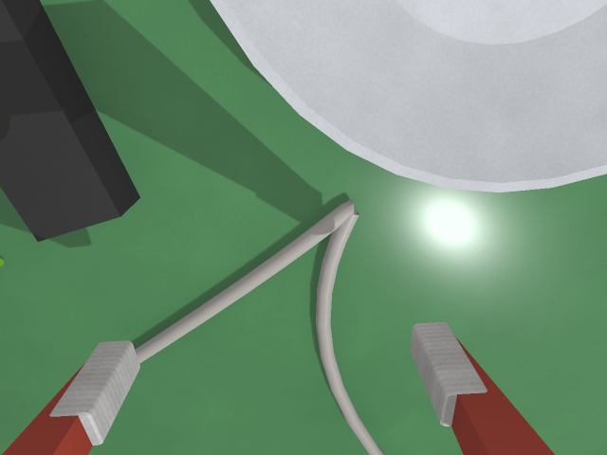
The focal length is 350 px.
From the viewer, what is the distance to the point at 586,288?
6.17 inches

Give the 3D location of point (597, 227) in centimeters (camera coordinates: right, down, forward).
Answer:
(11.9, 0.0, 14.4)

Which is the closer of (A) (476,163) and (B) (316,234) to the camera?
(A) (476,163)

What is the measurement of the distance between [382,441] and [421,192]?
0.460ft

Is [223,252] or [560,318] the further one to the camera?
[560,318]

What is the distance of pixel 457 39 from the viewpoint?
0.351ft

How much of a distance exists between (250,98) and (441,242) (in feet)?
0.298

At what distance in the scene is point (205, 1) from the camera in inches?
3.95

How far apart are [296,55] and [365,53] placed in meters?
0.022

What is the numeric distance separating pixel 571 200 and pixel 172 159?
0.494ft

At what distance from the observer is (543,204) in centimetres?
13.7

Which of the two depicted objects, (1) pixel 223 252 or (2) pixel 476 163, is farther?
(1) pixel 223 252

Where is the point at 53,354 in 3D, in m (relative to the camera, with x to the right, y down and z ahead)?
(-0.107, 0.054, 0.147)

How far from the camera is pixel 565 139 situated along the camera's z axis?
0.351 ft

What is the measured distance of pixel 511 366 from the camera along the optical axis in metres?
0.173

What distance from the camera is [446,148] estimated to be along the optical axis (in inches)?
4.09

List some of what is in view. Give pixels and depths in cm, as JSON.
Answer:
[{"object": "block", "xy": [20, 108], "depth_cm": 9.1}]

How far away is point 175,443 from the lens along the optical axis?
176 mm
